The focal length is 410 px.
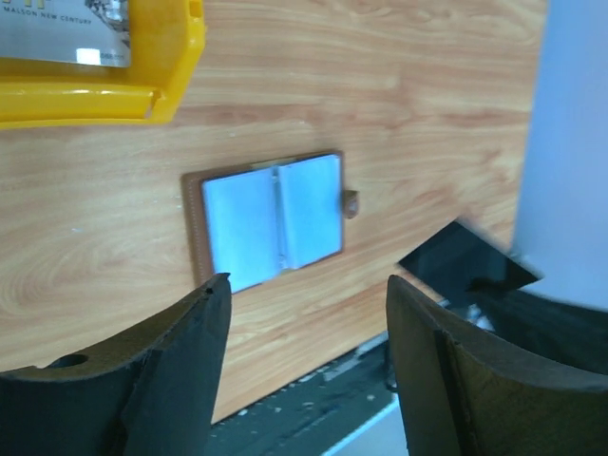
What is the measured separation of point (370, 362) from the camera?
1.659ft

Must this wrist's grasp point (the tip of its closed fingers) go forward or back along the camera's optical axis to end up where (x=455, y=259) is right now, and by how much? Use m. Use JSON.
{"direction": "forward", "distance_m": 0.084}

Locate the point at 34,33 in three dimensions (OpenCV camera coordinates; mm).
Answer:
(-136, -98, 208)

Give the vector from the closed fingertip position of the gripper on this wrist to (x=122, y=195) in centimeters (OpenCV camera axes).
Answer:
(-12.1, -4.0, 12.3)

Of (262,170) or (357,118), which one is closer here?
(262,170)

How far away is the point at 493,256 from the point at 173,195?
0.700ft

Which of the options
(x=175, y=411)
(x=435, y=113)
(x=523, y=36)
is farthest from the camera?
(x=523, y=36)

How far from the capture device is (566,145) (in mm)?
666

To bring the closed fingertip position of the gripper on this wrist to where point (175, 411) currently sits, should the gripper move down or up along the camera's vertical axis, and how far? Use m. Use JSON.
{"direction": "down", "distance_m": 0.020}

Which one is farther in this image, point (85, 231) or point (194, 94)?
point (194, 94)

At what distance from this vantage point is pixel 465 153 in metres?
0.54

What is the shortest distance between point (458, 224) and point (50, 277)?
245 mm

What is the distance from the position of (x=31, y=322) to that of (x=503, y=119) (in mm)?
608

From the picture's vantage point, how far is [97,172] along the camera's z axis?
0.26 metres

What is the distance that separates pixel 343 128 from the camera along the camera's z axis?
388 mm

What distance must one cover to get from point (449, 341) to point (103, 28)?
24.0 centimetres

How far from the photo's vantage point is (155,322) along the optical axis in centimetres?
9.6

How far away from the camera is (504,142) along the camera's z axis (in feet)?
2.00

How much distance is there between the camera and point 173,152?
0.945 ft

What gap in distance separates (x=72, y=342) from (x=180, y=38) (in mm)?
205

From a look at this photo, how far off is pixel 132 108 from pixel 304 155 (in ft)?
0.55

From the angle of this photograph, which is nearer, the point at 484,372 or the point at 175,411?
the point at 484,372

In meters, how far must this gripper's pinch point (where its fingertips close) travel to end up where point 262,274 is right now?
0.20

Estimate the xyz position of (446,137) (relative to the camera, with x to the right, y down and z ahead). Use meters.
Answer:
(0.177, -0.112, 0.504)

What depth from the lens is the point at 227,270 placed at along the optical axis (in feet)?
1.07

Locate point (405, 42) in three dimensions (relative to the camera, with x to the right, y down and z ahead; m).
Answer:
(0.103, -0.189, 0.417)

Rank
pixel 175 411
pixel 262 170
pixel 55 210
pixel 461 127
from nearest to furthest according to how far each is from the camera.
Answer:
pixel 175 411 < pixel 55 210 < pixel 262 170 < pixel 461 127
